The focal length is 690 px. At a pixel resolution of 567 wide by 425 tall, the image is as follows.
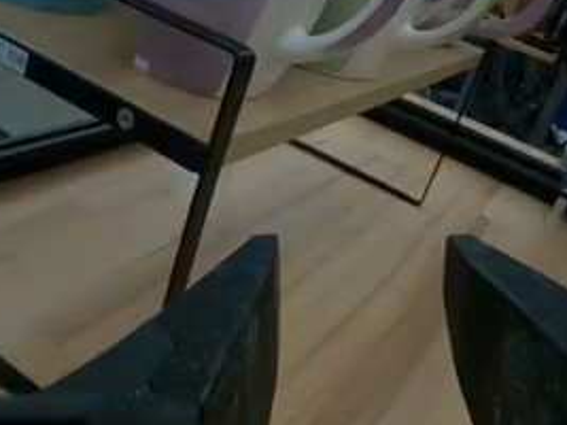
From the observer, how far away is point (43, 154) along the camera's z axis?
0.48 metres

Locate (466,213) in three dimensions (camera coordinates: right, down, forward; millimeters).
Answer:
(169, 0, 631)

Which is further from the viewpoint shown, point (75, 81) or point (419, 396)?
point (419, 396)

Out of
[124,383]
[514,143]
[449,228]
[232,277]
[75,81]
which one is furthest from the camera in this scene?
[514,143]

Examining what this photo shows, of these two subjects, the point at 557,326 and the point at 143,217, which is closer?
the point at 557,326

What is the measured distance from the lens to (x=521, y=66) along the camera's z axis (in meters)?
3.19

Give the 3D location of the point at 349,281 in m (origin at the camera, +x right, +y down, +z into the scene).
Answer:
(0.045, 0.046, 0.469)

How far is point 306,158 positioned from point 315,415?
1.045ft

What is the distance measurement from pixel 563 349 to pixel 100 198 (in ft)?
1.40

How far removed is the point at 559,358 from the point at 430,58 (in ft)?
1.36

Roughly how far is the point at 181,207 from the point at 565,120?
8.544 feet

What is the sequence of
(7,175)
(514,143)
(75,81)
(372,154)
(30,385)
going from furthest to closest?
(514,143)
(372,154)
(7,175)
(30,385)
(75,81)

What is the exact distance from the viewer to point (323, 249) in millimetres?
494

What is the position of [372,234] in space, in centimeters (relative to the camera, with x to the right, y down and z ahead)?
(7.1, 1.7, 54.1)

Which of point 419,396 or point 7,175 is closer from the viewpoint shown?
point 419,396

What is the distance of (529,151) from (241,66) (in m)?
0.72

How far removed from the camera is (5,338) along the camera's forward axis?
1.096 ft

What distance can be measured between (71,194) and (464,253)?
1.314ft

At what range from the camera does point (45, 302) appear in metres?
0.36

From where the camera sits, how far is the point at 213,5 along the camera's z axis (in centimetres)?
23.6

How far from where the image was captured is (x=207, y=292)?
3.35 inches

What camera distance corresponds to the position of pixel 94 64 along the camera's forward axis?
25.6cm

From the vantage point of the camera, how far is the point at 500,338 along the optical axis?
8.4 centimetres
